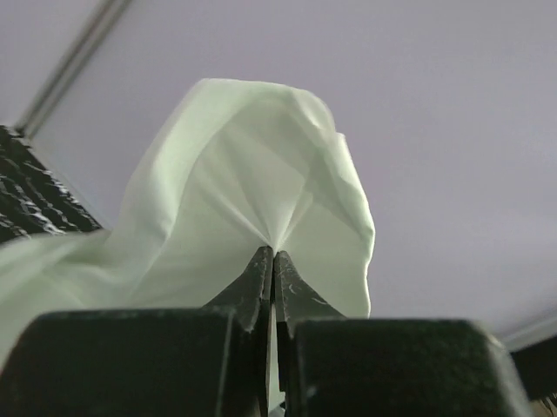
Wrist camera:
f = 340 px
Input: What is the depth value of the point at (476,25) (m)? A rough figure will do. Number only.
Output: 0.55
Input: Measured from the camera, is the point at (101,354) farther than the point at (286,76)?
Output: No
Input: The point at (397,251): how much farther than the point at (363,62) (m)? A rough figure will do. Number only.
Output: 0.12
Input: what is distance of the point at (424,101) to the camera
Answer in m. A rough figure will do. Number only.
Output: 0.61
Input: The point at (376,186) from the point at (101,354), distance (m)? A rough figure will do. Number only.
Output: 0.69
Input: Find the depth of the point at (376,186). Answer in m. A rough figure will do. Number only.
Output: 0.68
